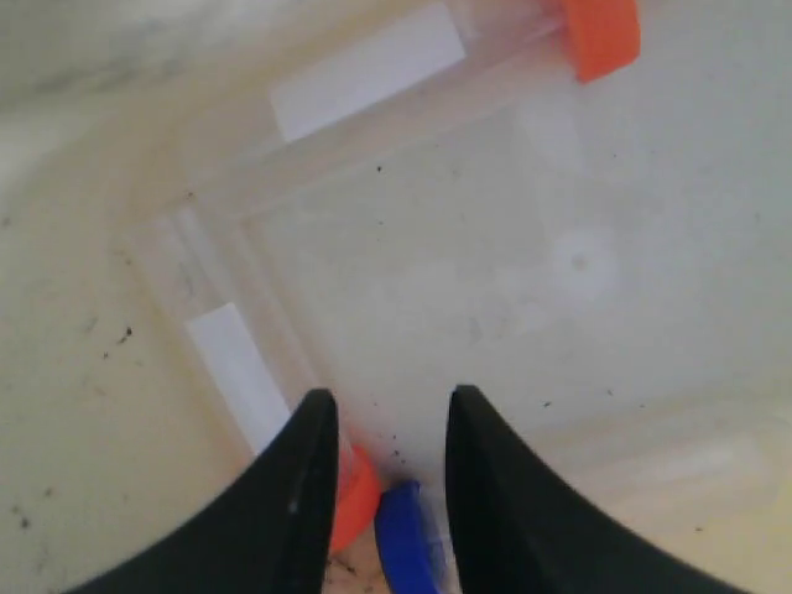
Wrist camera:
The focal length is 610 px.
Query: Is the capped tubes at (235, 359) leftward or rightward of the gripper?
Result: Left
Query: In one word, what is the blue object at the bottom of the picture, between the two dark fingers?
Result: Cap
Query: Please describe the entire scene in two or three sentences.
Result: Three translucent plastic tubes lie on a pale surface marked with small dark specks. Two of them have orange-red caps and white labels, while the third has a blue cap. Two dark gripper fingers extend into the view from the bottom edge.
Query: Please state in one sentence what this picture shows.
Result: The picture shows a close view of translucent capped tubes lying on a speckled pale surface, with the dark fingers of a gripper in the foreground.
